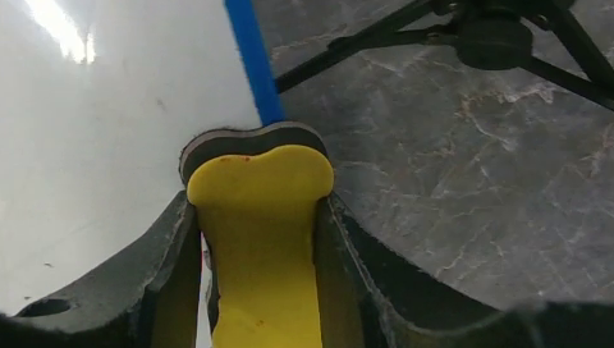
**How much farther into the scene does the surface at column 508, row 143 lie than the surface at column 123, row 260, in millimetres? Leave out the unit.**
130

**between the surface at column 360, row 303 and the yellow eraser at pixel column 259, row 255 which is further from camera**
yellow eraser at pixel column 259, row 255

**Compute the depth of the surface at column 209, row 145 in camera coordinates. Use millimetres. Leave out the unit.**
137

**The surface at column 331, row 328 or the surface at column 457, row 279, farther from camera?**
surface at column 457, row 279

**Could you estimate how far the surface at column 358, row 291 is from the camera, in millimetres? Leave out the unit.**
87

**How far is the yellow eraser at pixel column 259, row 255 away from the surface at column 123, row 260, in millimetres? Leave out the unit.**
53

